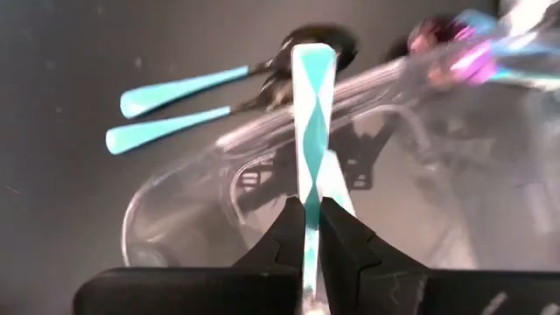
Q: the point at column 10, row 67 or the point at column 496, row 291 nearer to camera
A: Closer: the point at column 496, row 291
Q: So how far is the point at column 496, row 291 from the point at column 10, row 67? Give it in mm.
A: They're about 292 millimetres apart.
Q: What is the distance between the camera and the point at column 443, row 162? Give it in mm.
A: The camera is 200 millimetres from the point at column 443, row 162.
